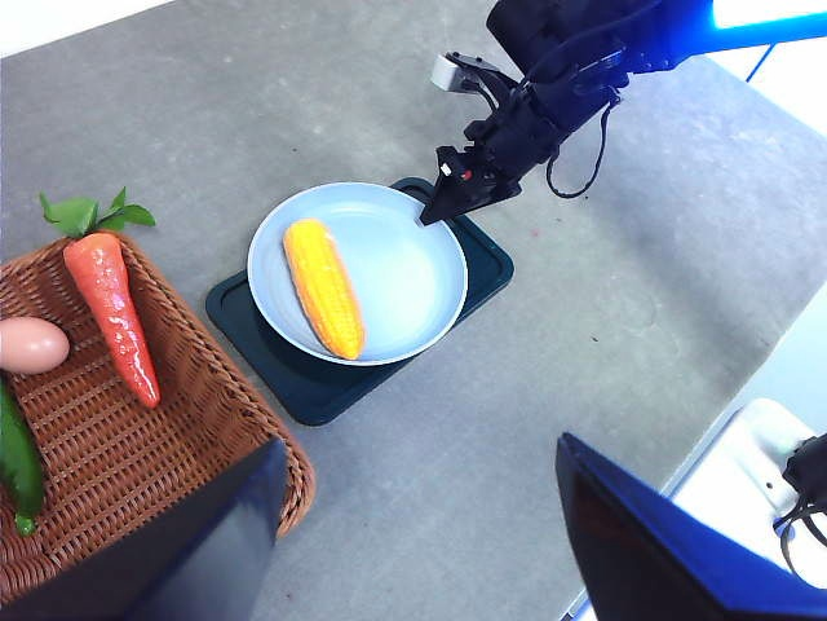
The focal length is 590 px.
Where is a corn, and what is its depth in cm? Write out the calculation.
Position in the image: (324, 289)
Edge pixels: (300, 299), (350, 280)
Size in pixels = sqrt((350 - 300)^2 + (299 - 280)^2) = 53 px
True size ≈ 4.8 cm
Depth = focal length * true size / size in pixels = 590 * 4.8 / 53 = 53.4 cm
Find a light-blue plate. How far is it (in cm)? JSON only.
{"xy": [414, 277], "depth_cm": 58.3}
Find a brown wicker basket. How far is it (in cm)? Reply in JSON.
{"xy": [118, 453], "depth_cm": 44.4}
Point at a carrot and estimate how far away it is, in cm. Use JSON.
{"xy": [114, 312], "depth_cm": 45.3}
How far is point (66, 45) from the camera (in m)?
0.68
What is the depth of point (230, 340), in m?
0.52
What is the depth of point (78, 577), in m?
0.07
